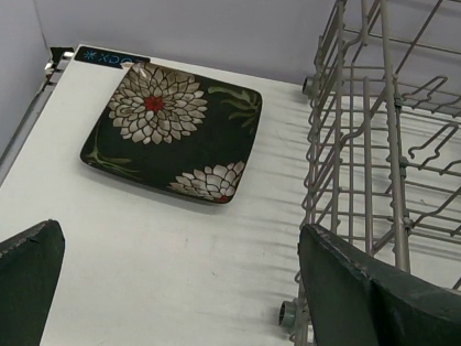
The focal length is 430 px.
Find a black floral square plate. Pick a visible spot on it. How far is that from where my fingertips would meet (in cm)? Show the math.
Where the fingertips would meet: at (178, 232), depth ≈ 14.9 cm
Black floral square plate: at (174, 130), depth ≈ 56.0 cm
Ahead = object depth − fingertip depth = 56.0 − 14.9 = 41.1 cm
Right of the fingertips ≈ -2.0 cm
Down from the fingertips ≈ -8.5 cm
Distance = √(ahead² + right² + down²) = √(41.1² + (-2.0)² + (-8.5)²) = 42.0 cm
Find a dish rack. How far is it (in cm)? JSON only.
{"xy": [426, 152], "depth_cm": 57.0}
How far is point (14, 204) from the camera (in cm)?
49.6
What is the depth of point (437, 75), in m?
0.592
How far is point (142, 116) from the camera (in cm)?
56.9
